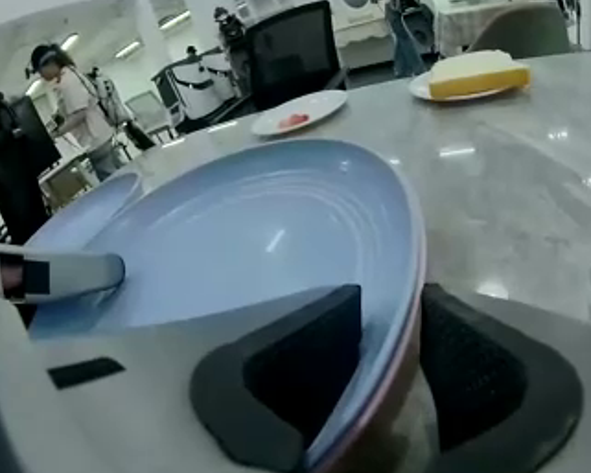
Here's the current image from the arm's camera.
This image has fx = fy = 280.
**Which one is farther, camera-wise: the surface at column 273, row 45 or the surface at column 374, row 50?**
The surface at column 374, row 50 is deeper.

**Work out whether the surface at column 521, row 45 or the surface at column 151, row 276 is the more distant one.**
Looks like the surface at column 521, row 45.

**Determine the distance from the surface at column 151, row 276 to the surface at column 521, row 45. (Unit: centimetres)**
About 94.6 cm.

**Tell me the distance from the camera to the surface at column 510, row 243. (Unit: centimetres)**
Its depth is about 11.8 cm.

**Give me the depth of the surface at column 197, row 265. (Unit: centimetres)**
The depth is 20.6 cm.

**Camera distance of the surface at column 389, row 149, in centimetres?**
The camera is 23.4 cm from the surface at column 389, row 149.

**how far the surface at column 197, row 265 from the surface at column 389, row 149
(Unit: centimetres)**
Best guess: 18.1 cm.

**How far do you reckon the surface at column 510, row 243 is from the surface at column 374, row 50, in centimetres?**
Around 394.4 cm, point to point.

